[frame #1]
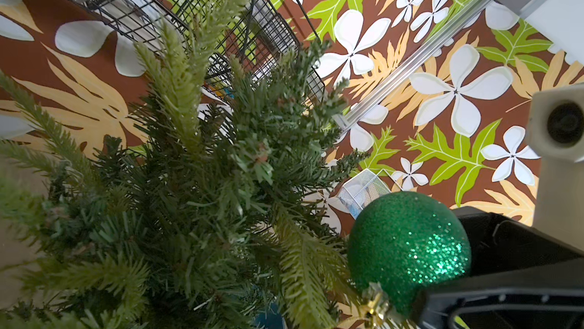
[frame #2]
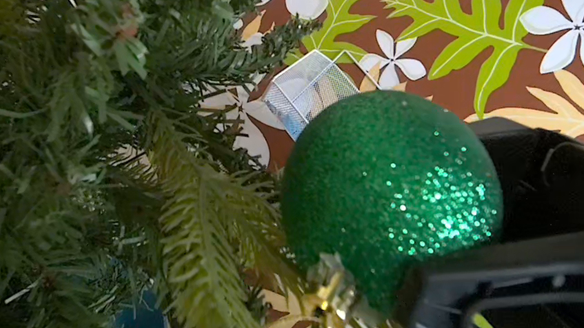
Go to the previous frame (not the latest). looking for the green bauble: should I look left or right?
right
